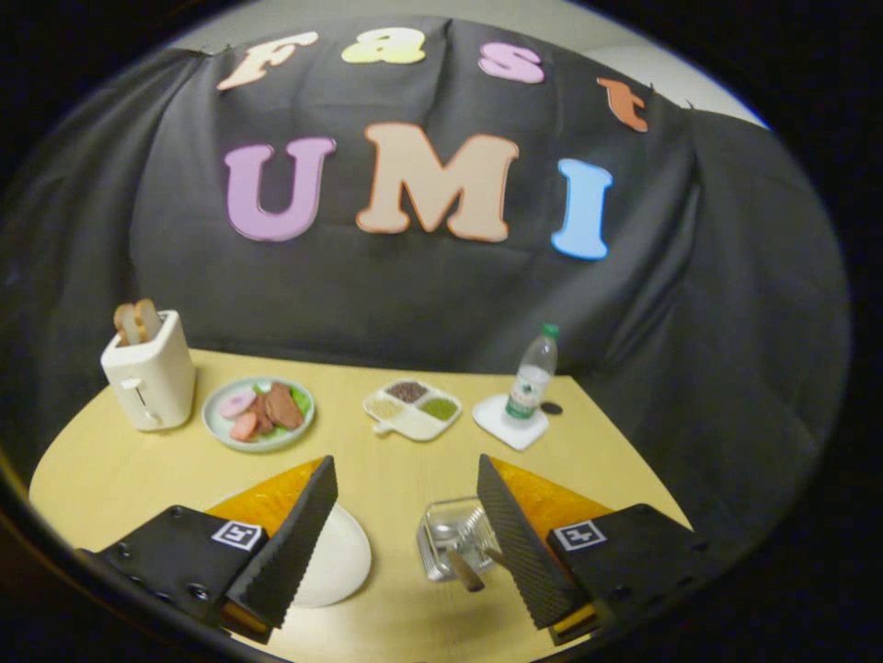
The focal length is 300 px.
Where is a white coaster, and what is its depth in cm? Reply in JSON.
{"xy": [506, 425], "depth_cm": 54.3}
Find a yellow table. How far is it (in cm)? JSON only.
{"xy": [394, 461], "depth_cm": 44.1}
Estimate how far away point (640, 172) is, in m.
0.53
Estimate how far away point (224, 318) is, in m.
0.73
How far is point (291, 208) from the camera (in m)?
0.61
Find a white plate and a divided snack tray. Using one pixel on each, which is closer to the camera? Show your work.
White plate: pixel (340, 564), depth ≈ 24.3 cm
Divided snack tray: pixel (414, 410), depth ≈ 57.1 cm
Comparison: 24.3 < 57.1
Answer: white plate
